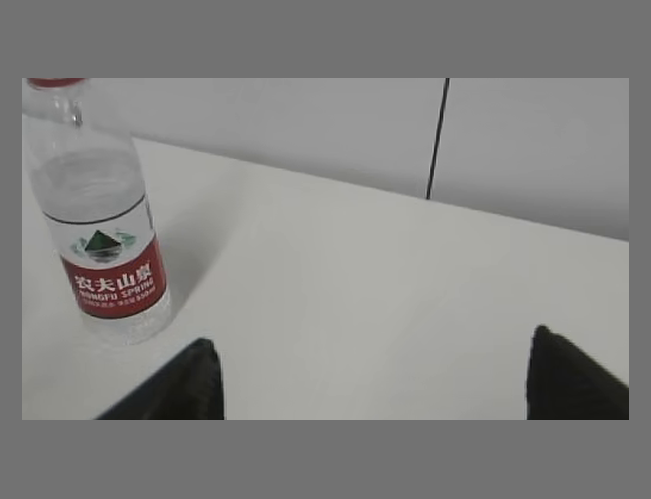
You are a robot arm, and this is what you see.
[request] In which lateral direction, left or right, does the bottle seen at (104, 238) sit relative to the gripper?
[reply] Left.
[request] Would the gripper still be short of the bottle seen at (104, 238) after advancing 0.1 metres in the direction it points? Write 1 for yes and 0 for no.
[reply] 1
